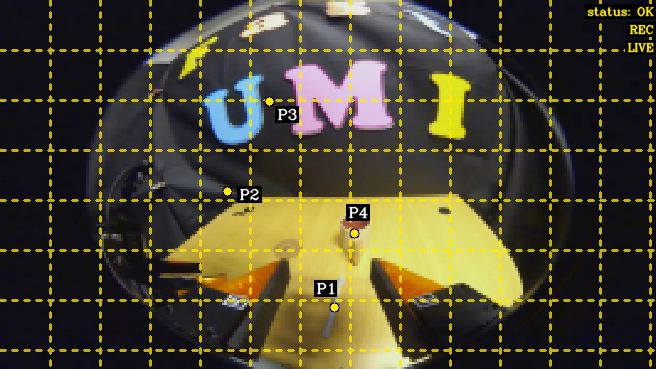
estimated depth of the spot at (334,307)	24.7 centimeters.
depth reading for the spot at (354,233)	35.6 centimeters.
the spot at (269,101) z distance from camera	48.1 centimeters.
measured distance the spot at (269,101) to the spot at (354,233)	55.6 centimeters.
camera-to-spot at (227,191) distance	78.9 centimeters.
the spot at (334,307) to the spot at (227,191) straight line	82.5 centimeters.
